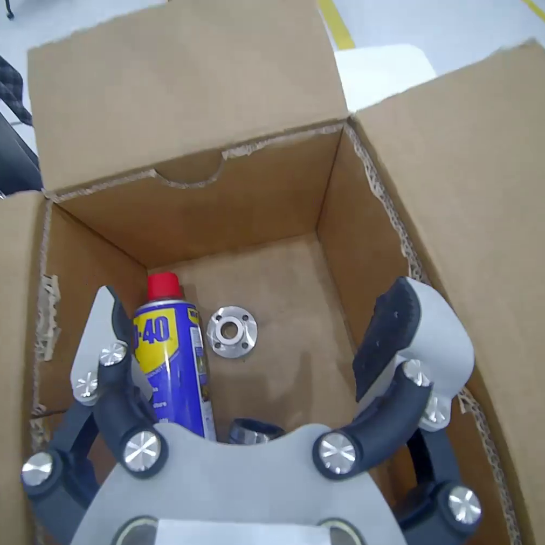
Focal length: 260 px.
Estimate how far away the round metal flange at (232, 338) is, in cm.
27.0
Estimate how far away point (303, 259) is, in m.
0.297
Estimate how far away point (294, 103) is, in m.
0.171
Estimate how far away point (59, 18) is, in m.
1.615
